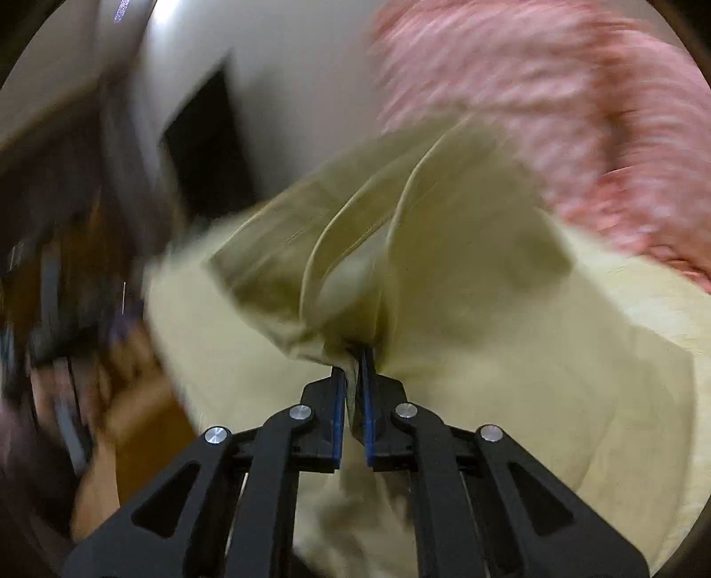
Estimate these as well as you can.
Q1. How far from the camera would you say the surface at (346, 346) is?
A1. 12.2 centimetres.

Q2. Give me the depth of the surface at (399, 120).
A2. 45.0 centimetres.

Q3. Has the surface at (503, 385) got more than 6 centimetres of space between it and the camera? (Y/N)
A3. Y.

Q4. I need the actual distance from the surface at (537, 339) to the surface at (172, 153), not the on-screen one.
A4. 163.1 centimetres.

